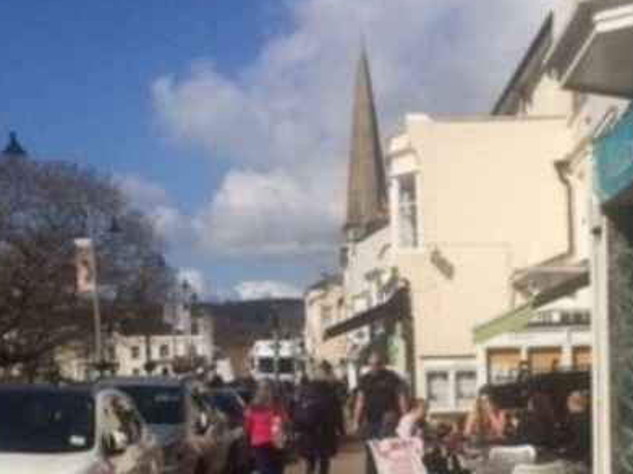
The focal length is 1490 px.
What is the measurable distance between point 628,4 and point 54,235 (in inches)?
1923

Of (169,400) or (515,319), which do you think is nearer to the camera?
(169,400)

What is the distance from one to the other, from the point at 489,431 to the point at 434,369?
17.1m

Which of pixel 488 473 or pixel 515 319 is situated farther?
pixel 515 319

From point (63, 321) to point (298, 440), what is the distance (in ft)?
120

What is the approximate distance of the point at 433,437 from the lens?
17386 millimetres

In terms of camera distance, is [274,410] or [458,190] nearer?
[274,410]

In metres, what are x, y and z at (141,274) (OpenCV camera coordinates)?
(-7.11, 1.52, 60.64)

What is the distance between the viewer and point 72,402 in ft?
39.0

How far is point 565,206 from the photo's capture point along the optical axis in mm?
35054

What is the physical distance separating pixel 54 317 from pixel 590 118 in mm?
41961

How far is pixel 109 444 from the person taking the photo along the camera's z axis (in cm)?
1153

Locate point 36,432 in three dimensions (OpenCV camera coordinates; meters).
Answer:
(-2.13, 1.49, 11.36)

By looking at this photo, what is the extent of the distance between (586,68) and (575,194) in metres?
25.4

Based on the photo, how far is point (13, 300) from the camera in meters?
53.6

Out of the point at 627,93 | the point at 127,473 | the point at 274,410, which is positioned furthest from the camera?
the point at 274,410

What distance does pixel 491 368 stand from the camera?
33888mm

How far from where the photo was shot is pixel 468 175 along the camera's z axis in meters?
35.5

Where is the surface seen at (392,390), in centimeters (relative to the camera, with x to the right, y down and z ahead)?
(96, 194, 1867)

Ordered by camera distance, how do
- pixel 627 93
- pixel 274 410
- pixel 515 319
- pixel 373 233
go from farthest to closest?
pixel 373 233, pixel 515 319, pixel 274 410, pixel 627 93

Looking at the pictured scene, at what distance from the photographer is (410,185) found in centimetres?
3754

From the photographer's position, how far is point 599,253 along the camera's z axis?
11762 mm

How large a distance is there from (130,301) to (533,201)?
28.1 metres
